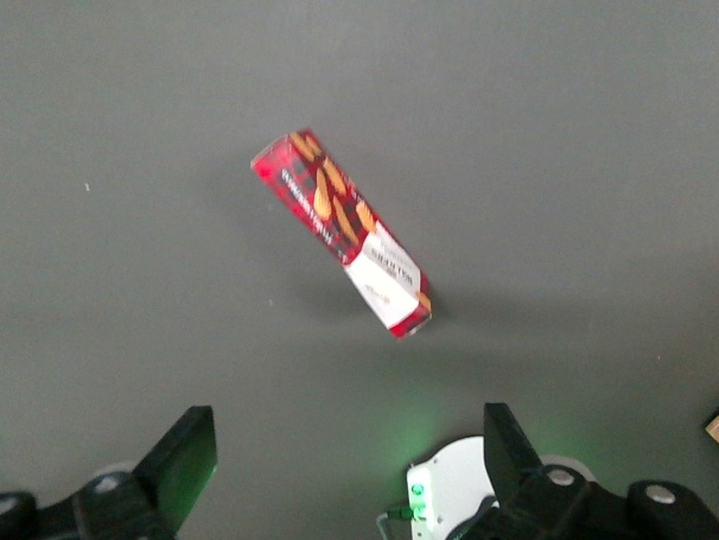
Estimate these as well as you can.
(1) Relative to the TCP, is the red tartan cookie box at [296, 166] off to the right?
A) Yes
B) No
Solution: B
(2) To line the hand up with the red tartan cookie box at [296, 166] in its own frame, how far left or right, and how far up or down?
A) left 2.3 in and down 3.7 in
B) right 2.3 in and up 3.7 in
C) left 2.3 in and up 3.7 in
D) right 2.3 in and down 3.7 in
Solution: C
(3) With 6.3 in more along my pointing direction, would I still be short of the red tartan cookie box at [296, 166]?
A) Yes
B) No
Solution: A
